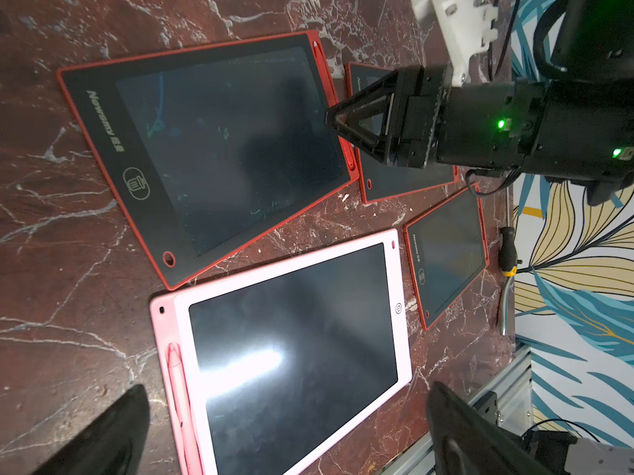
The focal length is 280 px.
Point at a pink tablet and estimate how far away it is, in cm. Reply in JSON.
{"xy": [294, 360], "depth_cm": 26.1}
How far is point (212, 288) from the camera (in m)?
0.216
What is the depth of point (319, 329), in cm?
27.8
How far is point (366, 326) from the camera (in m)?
0.318
